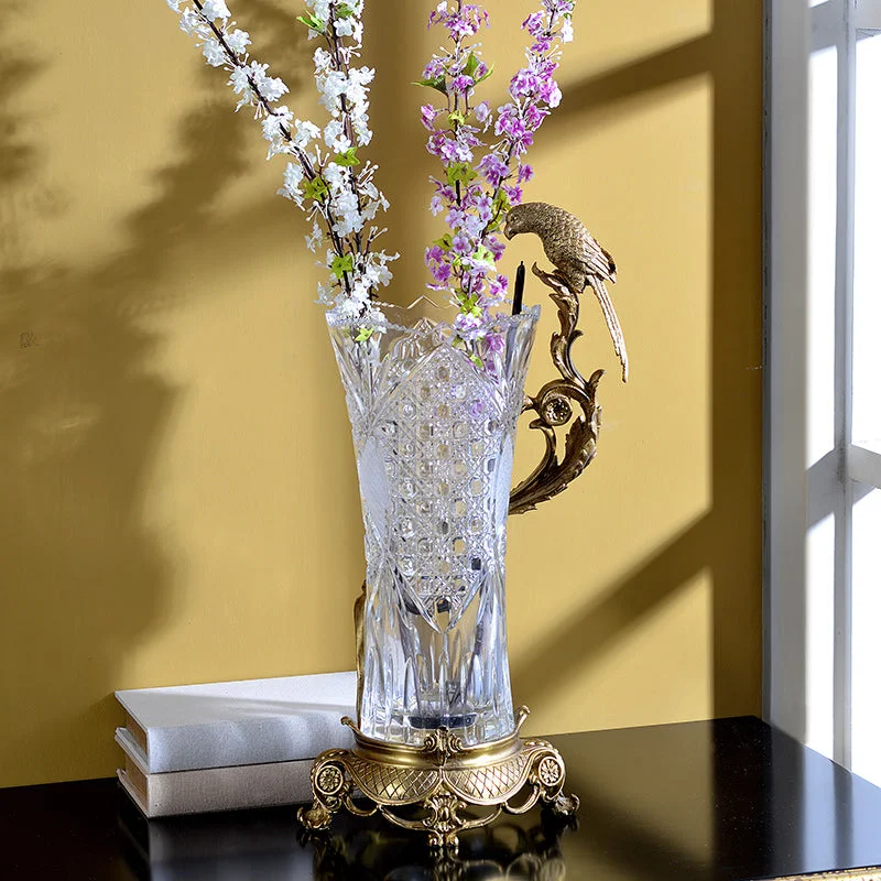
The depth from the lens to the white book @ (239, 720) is 5 feet.
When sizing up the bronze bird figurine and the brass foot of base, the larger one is the brass foot of base.
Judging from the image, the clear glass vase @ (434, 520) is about 1 foot long.
